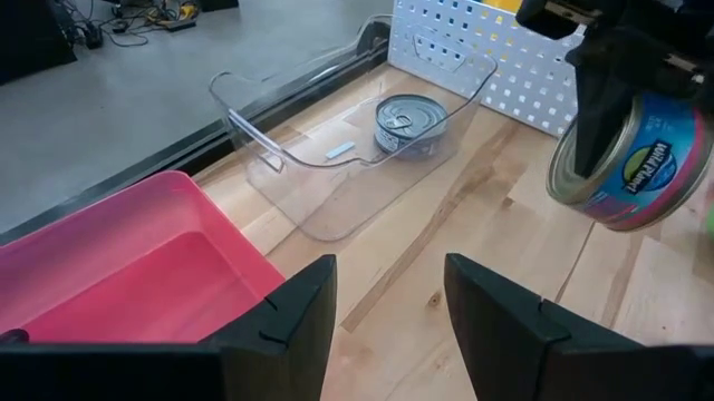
From the current fingertip position, the tuna can near (648, 174) is reached by moving 143 mm right, 5 mm up and 88 mm forward.
The remaining forward travel before the fingers are even with the round tin can near (409, 113) is 334 mm.
In the gripper's camera frame, the direction toward the round tin can near (409, 113) is up.
The off-center distance of the round tin can near (409, 113) from the gripper centerline is 46 mm right.
